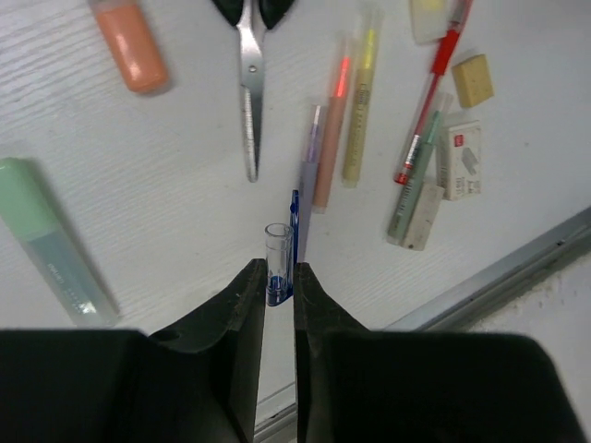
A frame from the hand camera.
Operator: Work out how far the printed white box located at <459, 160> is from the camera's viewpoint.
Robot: approx. 27.1 centimeters
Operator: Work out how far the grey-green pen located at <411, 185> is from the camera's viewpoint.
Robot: approx. 27.3 centimeters
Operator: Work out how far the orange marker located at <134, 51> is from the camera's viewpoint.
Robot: approx. 19.3 centimeters
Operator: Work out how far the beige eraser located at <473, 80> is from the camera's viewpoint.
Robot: approx. 26.2 centimeters
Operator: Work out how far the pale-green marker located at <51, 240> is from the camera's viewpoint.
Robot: approx. 20.7 centimeters
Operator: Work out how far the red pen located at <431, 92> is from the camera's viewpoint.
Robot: approx. 26.2 centimeters
